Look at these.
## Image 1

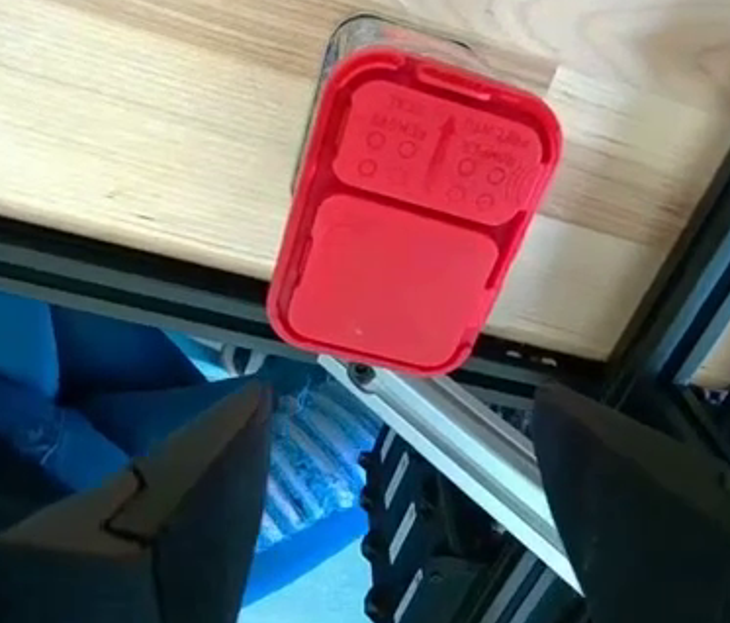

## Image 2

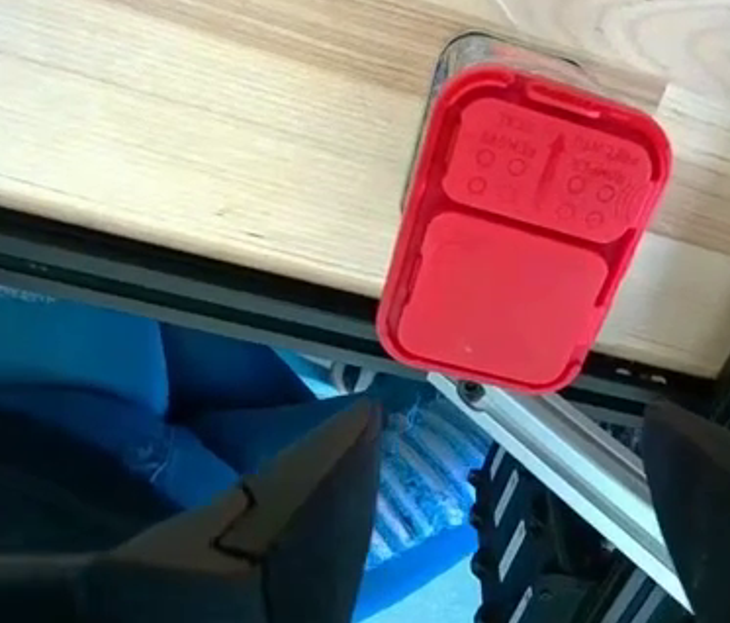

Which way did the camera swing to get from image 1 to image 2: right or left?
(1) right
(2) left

(2) left

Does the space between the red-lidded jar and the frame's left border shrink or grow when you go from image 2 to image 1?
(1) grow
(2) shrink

(2) shrink

